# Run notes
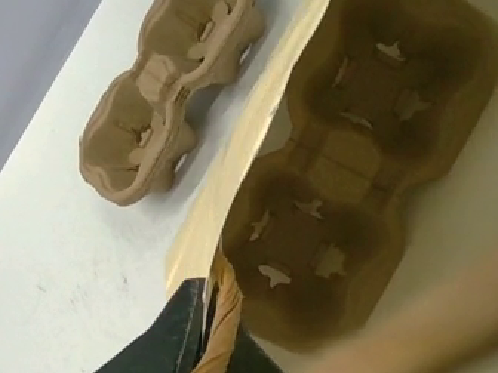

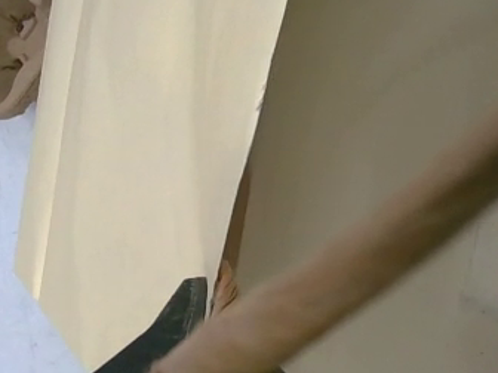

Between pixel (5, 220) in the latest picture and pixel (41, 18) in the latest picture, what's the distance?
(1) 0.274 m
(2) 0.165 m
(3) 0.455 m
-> (2) 0.165 m
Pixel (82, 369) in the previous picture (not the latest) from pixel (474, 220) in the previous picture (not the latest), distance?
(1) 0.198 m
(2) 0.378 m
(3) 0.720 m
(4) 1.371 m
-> (2) 0.378 m
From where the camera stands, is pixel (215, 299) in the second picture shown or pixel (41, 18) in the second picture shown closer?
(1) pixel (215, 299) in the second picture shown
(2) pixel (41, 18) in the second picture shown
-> (1) pixel (215, 299) in the second picture shown
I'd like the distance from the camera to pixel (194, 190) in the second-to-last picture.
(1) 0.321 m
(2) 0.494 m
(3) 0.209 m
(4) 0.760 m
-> (2) 0.494 m
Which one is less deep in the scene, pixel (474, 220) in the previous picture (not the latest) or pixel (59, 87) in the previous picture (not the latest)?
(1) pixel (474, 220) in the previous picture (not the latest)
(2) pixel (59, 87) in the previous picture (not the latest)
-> (1) pixel (474, 220) in the previous picture (not the latest)
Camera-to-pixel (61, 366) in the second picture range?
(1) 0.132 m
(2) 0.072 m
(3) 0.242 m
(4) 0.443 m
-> (4) 0.443 m
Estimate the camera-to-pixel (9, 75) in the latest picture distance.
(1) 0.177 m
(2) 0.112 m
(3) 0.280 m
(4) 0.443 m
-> (4) 0.443 m
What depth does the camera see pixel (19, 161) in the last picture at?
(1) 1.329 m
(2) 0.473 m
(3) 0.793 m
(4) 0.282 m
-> (2) 0.473 m
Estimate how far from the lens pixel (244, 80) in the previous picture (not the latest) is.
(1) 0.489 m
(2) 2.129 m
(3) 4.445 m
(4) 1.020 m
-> (1) 0.489 m
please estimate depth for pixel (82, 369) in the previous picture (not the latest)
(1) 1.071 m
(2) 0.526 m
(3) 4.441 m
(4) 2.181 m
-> (2) 0.526 m
